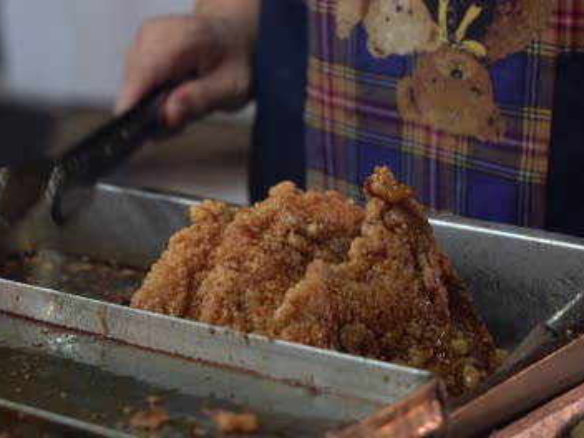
I'd like the distance from the camera to the metal tongs at (77, 165).

1.46 m.

How far apart, point to point, are point (566, 133) and the fried chicken fillet at (327, 277)?

0.40 m.

Compute the depth difference, the black tong handle at (116, 138) minus the fried chicken fillet at (327, 277).

0.34 m.

Say the depth of point (400, 118).

1.57 m.

i need the depth for point (369, 55)

1.58 m.

Please verify whether the lens is less than 1 m from point (566, 133).

No.

how far away is the black tong handle at (116, 138) from the metal tongs at (77, 165)

0.06 m.

Point (75, 355) and point (400, 118): distance?

0.52 m.

